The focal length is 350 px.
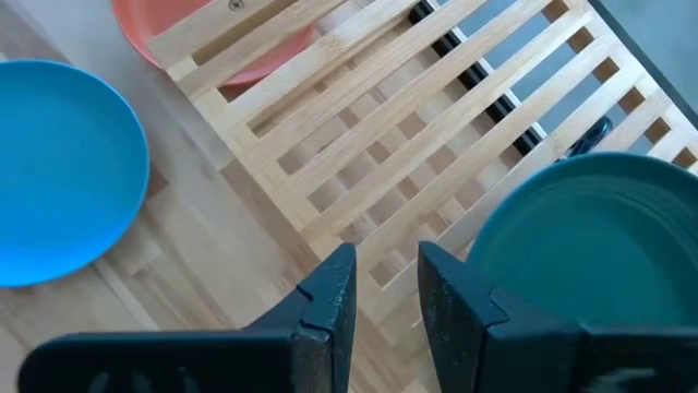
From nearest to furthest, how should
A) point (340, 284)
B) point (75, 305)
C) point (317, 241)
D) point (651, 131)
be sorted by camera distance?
point (340, 284) → point (317, 241) → point (651, 131) → point (75, 305)

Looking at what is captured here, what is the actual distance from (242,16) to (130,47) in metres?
0.231

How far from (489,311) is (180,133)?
0.365 meters

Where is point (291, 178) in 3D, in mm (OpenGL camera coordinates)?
(-36, 11, -199)

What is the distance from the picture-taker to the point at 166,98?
0.359 metres

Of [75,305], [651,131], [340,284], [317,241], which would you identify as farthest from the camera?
[75,305]

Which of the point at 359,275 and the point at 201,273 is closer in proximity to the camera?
the point at 359,275

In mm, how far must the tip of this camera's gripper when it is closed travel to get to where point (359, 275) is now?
92

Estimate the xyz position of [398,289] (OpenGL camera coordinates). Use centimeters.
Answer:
(2.4, -5.2, -19.9)

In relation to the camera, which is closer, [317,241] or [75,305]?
[317,241]

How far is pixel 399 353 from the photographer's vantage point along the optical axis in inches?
7.68

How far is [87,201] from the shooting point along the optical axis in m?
0.331

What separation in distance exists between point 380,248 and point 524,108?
5.12 inches

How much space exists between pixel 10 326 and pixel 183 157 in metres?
0.209

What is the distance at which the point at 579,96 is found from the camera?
244mm

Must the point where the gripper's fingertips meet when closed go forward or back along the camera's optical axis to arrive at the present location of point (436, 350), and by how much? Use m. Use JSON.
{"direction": "back", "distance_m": 0.021}

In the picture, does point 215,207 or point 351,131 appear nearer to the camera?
point 351,131

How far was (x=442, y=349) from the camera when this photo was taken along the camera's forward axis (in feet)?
0.275

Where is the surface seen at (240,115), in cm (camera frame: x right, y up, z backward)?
(-6.5, 4.7, -20.0)

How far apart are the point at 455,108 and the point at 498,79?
37 mm

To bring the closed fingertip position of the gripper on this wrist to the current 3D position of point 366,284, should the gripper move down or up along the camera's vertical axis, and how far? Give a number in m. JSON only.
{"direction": "down", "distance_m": 0.029}

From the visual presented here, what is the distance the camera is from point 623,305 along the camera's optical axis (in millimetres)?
197

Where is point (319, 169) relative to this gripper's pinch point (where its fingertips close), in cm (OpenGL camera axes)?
(-3.1, 3.5, -9.3)

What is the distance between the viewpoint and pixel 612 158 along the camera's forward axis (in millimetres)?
181

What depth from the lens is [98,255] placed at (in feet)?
0.988

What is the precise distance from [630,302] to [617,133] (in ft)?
0.361

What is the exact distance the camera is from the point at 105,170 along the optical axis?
1.103 feet
